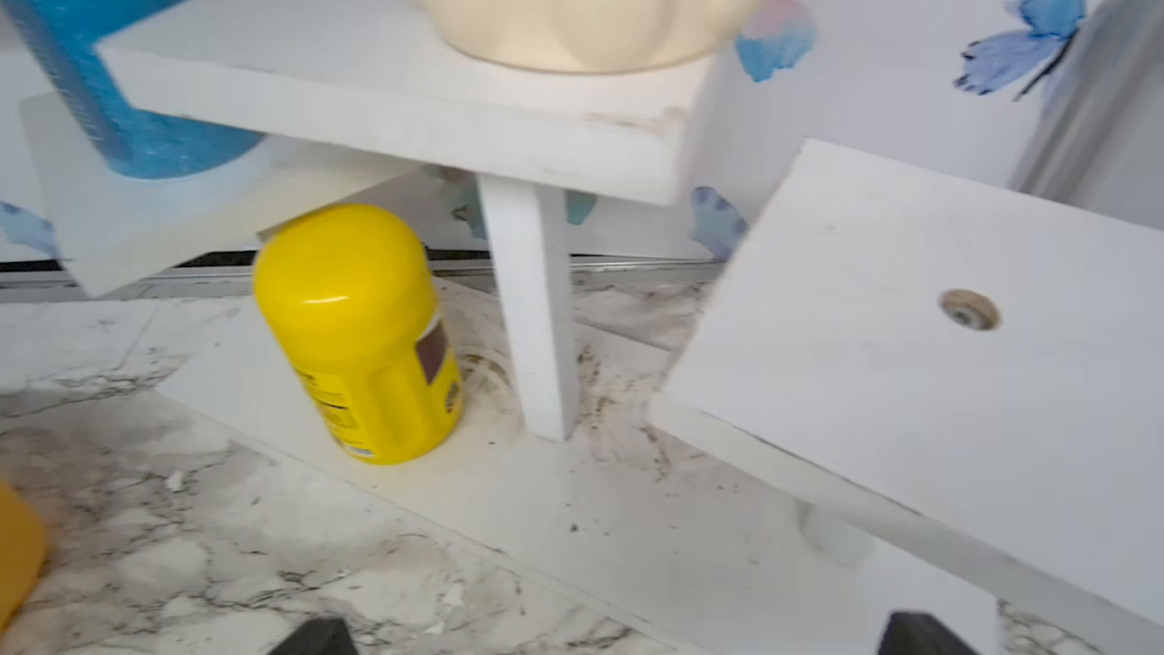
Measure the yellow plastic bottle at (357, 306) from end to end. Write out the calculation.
True size: about 12.4 cm
Opposite edges: (307, 215), (434, 446)
Size in pixels = sqrt((434 - 307)^2 + (446 - 215)^2) = 264 px
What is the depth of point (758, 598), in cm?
26.4
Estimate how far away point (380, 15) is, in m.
0.154
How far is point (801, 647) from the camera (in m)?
0.250
